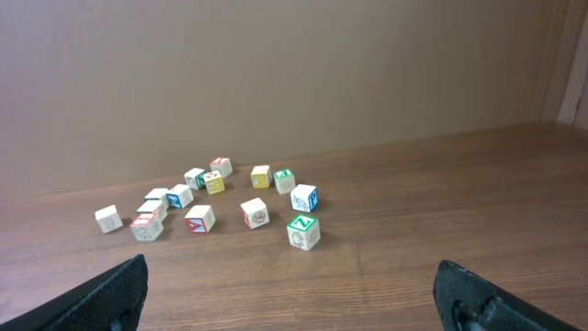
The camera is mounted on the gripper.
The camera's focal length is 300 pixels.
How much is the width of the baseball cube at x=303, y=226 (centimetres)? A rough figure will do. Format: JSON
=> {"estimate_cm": 5}
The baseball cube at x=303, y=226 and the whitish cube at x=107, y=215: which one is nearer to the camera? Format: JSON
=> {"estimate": "baseball cube"}
